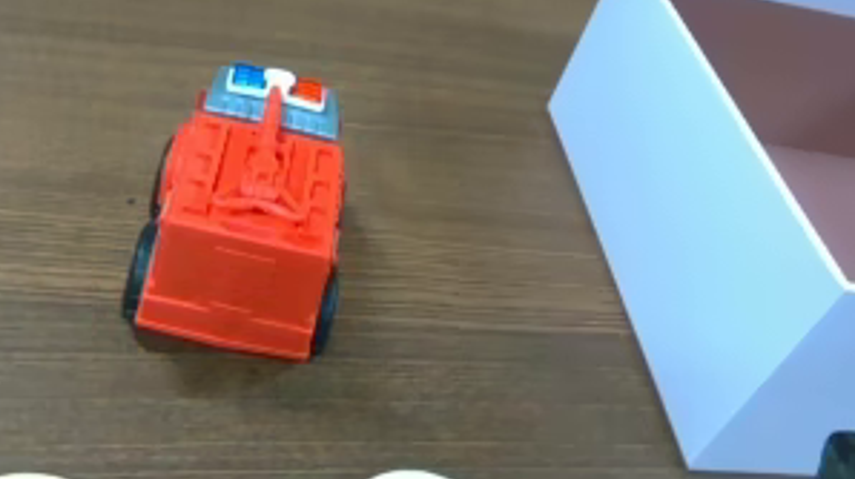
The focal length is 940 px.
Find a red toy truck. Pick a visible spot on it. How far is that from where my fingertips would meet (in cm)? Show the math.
Where the fingertips would meet: at (359, 477), depth ≈ 9.5 cm
Red toy truck: at (245, 216), depth ≈ 24.5 cm
Ahead = object depth - fingertip depth = 24.5 - 9.5 = 15.0 cm
Right of the fingertips ≈ -3.2 cm
Down from the fingertips ≈ -1.6 cm
Total distance = √(ahead² + right² + down²) = √(15.0² + (-3.2)² + (-1.6)²) = 15.4 cm
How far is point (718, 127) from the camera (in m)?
0.310
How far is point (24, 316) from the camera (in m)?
0.284
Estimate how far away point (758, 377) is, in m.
0.277
